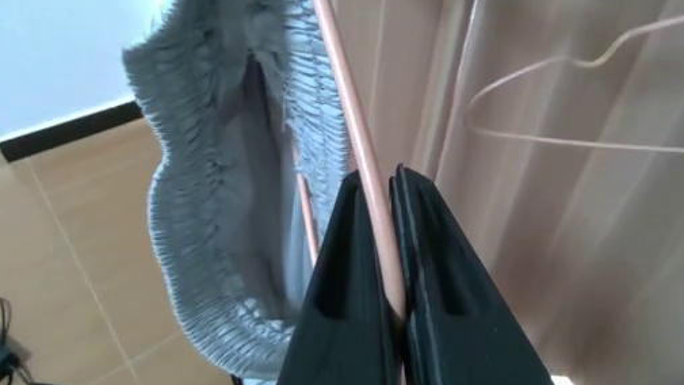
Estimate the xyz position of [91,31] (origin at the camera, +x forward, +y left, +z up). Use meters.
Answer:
(1.766, 0.995, 0.637)

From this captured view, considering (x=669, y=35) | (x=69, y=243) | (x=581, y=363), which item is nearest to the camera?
(x=669, y=35)

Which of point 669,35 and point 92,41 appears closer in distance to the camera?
point 669,35

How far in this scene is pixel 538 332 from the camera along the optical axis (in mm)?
1031

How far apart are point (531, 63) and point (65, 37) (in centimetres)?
173.3

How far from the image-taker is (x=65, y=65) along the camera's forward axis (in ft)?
5.822

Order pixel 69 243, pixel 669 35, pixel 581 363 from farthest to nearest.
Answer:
pixel 69 243, pixel 581 363, pixel 669 35

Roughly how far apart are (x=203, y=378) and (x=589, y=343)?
90.9 centimetres

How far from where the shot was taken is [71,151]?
5.720ft

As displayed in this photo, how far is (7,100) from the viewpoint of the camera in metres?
1.713

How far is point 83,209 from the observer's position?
1.522 metres

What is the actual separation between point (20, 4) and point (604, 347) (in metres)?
2.052

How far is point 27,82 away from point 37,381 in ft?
3.880

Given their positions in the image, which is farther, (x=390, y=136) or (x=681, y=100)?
(x=390, y=136)

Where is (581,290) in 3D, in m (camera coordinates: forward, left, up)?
(0.886, -0.491, -0.202)

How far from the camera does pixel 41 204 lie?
1549 mm

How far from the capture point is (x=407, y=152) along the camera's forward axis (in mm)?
1091

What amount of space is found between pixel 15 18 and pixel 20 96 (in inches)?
12.11

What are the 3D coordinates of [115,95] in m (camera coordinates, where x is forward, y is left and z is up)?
(1.975, 1.004, 0.429)

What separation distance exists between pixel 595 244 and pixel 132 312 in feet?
3.864

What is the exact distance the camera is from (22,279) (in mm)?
1333

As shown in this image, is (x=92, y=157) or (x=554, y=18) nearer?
(x=554, y=18)

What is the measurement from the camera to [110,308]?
125.5 cm
